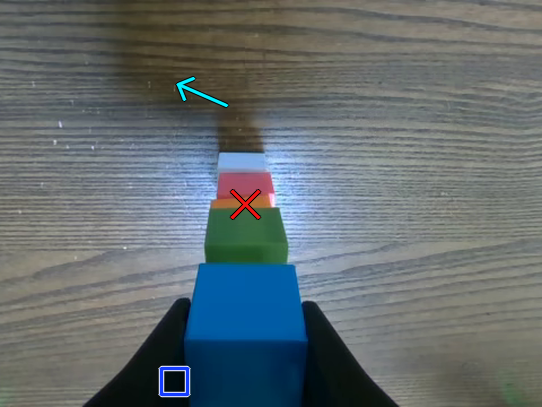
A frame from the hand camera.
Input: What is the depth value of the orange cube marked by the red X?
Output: About 14.6 centimetres.
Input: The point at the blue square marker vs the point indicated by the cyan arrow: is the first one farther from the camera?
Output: No.
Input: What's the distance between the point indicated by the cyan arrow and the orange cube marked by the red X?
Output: About 8.5 centimetres.
